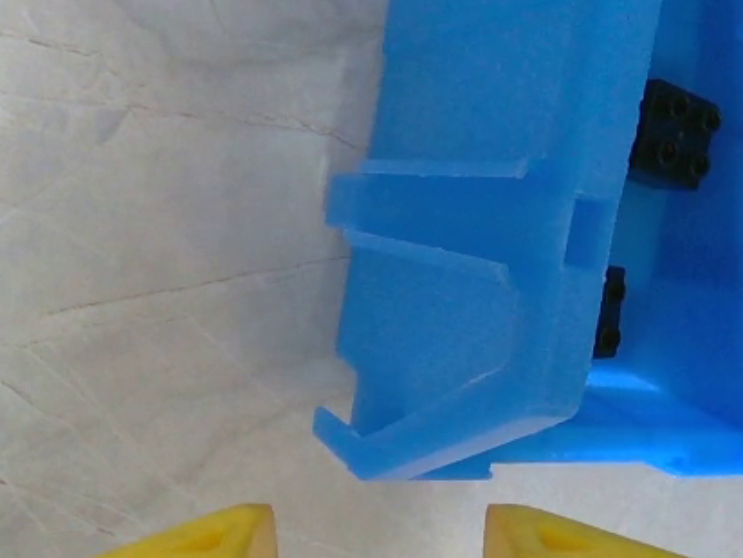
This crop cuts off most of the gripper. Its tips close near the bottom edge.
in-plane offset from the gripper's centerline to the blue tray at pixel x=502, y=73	right 3 centimetres / up 5 centimetres
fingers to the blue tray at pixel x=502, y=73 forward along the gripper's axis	8 centimetres
